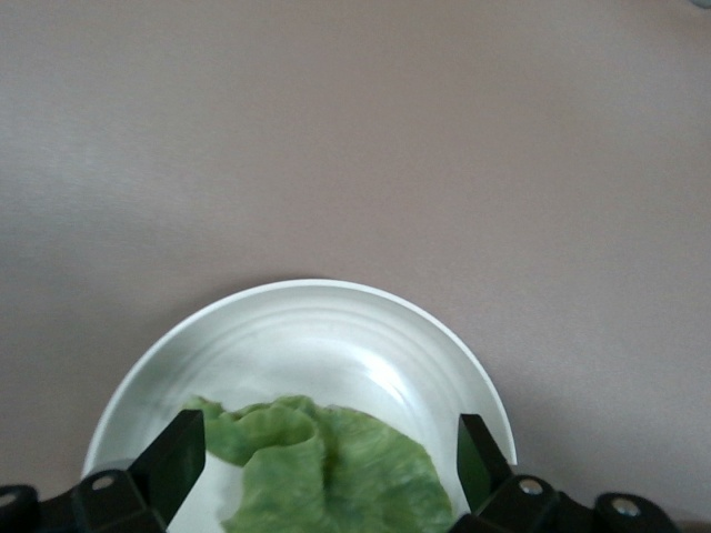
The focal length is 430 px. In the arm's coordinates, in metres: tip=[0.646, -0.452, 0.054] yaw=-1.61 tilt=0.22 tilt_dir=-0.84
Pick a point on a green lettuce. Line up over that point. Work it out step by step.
Green lettuce: pixel (327, 469)
Going straight down, the gripper lands at: (323, 403)
Offset right in the picture: about 0.001 m
Offset up in the picture: about -0.029 m
Picture right, in the arm's axes = (cos(yaw), sin(yaw)) = (cos(-1.61), sin(-1.61)) = (-0.039, -0.999)
Picture up, in the arm's axes = (-sin(yaw), cos(yaw)) = (0.999, -0.039)
Move = offset right * picture right + offset up * picture up = 0.001 * (-0.039, -0.999) + (-0.029) * (0.999, -0.039) = (-0.029, 0.000) m
Target = tip + move = (0.646, -0.452) + (-0.029, 0.000) = (0.617, -0.452) m
Length of the move = sqrt((-0.029)^2 + 0.000^2) = 0.029 m
Lined up before the move (within 0.02 m)? 0.029 >= 0.02, so no
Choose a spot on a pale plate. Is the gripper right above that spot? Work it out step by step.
Pale plate: pixel (341, 343)
Going straight down, the gripper lands at: (323, 403)
Offset right in the picture: about 0.010 m
Offset up in the picture: about 0.029 m
Picture right, in the arm's axes = (cos(yaw), sin(yaw)) = (cos(-1.61), sin(-1.61)) = (-0.039, -0.999)
Picture up, in the arm's axes = (-sin(yaw), cos(yaw)) = (0.999, -0.039)
Move = offset right * picture right + offset up * picture up = 0.010 * (-0.039, -0.999) + 0.029 * (0.999, -0.039) = (0.029, -0.011) m
Target = tip + move = (0.646, -0.452) + (0.029, -0.011) = (0.675, -0.463) m
Length of the move = sqrt(0.029^2 + (-0.011)^2) = 0.031 m
Lined up (within 0.02 m)? 0.031 >= 0.02, so no
